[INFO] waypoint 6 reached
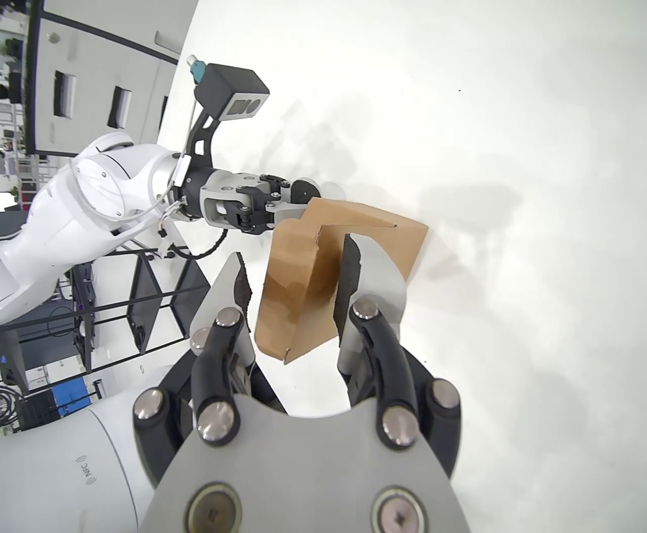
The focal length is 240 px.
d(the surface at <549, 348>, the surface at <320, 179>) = 27.4 cm
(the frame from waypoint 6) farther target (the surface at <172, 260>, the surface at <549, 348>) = The surface at <172, 260>
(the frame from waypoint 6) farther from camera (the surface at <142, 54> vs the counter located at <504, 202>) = The surface at <142, 54>
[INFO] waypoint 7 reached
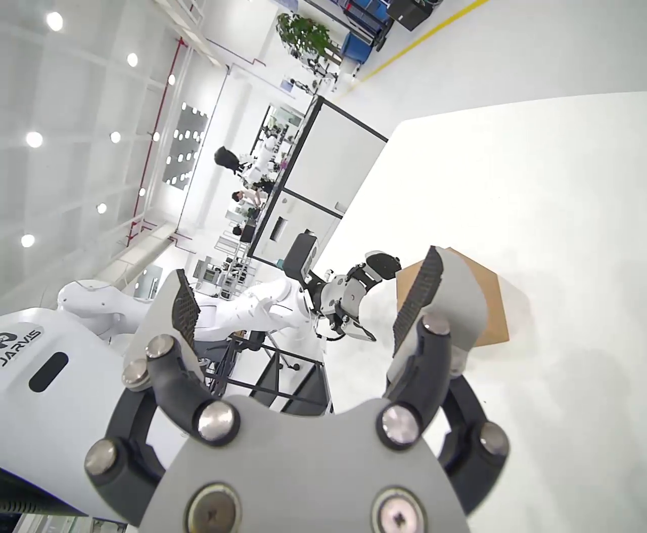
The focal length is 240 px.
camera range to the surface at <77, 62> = 312.5 cm
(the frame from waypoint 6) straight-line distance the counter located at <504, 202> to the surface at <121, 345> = 326.1 cm
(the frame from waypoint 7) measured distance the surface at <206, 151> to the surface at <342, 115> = 558.4 cm
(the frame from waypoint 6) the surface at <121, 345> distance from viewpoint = 241.6 cm
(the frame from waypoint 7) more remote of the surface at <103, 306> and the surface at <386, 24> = The surface at <386, 24>
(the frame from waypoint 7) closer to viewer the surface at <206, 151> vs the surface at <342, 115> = The surface at <342, 115>
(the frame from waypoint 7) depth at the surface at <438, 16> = 211.8 cm
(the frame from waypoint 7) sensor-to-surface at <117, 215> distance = 505.3 cm
